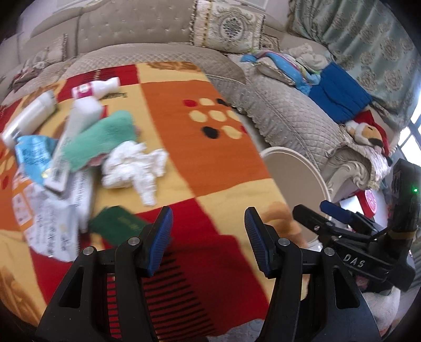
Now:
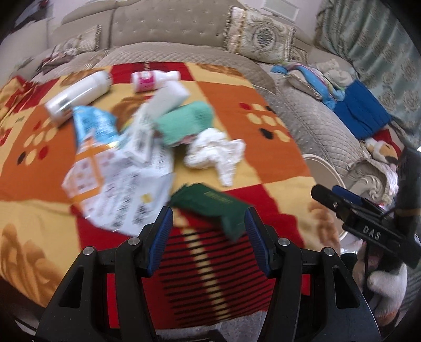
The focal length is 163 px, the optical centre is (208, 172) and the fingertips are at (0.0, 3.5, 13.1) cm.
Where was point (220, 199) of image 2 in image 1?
[131, 225]
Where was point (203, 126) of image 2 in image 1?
[117, 141]
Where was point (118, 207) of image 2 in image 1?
[48, 236]
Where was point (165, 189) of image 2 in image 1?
[73, 219]
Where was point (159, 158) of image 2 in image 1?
[80, 182]
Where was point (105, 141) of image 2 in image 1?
[39, 170]
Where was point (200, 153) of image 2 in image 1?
[113, 172]
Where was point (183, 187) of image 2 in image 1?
[101, 212]
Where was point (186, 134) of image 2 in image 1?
[92, 157]
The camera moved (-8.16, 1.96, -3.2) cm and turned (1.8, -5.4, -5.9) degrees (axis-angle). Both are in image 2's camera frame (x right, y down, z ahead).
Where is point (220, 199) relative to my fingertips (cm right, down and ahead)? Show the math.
In image 1: (131, 225)
Lens distortion: too large to triangulate
Depth ≈ 17.9 cm
Right of the camera = (x - centre x) * depth / focal length = (220 - 208) * 17.9 / 163 = 1.3 cm
Down from the camera = (y - centre y) * depth / focal length = (199 - 172) * 17.9 / 163 = 3.0 cm
From the fingertips = (right, down, depth) - fingertips = (1.3, 3.0, 17.9) - (0.0, 3.5, 13.1) = (1.3, -0.5, 4.8) cm
Between the fingers? no
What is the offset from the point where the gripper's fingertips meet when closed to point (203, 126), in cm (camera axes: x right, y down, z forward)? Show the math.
In image 1: (117, 141)
Lens distortion: too large to triangulate
Depth ≈ 21.3 cm
Right of the camera ≈ -0.7 cm
Down from the camera ≈ -6.2 cm
From the fingertips = (right, down, depth) - fingertips = (-0.7, -6.2, 21.3) - (0.0, 3.5, 13.1) = (-0.7, -9.7, 8.2) cm
Between the fingers? no
